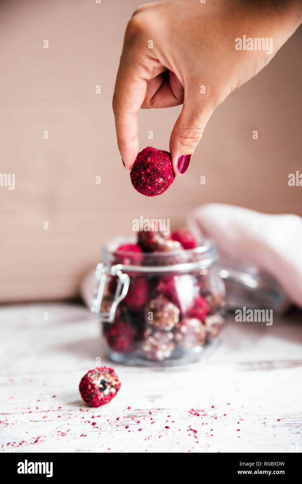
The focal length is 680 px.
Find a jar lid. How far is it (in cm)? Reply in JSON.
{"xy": [251, 287], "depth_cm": 62.7}
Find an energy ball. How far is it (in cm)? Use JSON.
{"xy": [152, 172], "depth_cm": 42.6}
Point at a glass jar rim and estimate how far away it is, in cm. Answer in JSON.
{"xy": [160, 257], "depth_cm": 53.6}
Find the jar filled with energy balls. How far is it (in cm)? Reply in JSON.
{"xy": [159, 298], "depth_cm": 52.2}
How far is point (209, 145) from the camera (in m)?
0.716
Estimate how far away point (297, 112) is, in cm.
71.4
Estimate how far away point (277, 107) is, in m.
0.714
